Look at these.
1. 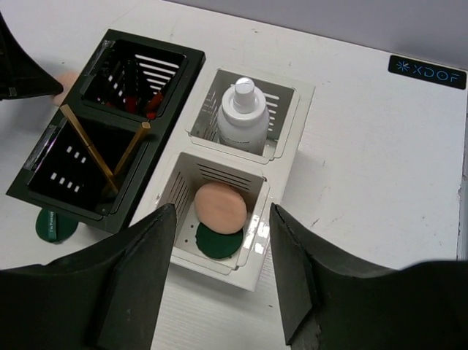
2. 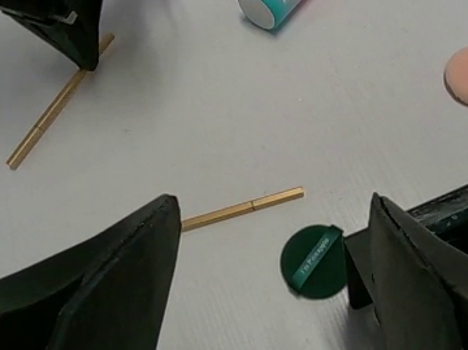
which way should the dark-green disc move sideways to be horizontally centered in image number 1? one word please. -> right
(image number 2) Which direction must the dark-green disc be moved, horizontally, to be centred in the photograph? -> left
